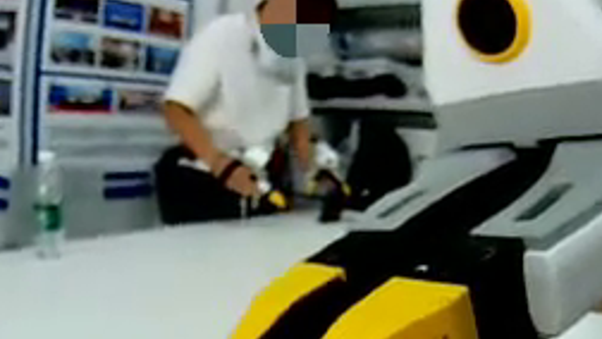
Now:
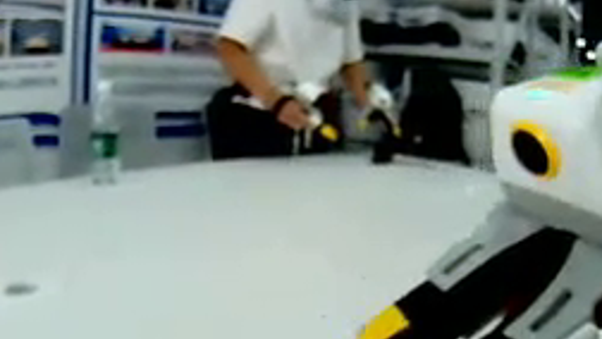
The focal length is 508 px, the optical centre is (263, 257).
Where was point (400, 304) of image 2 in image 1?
moved
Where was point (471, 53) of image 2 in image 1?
[417, 103]
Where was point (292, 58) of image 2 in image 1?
[239, 120]
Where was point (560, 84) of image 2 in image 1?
moved
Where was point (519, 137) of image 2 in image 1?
moved
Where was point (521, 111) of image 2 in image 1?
moved
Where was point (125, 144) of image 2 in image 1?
[70, 212]
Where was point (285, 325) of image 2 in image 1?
out of view
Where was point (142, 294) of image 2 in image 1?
out of view
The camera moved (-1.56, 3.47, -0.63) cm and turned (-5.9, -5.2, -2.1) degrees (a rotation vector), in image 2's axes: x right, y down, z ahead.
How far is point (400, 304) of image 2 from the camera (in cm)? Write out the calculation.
Same point in image 1: it moved, so can't triangulate
Depth by eye ≈ 23.6 cm
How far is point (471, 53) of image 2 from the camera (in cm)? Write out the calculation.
Same point in image 1: (417, 103)
Lens distortion: too large to triangulate
Depth by eye ≈ 222.0 cm
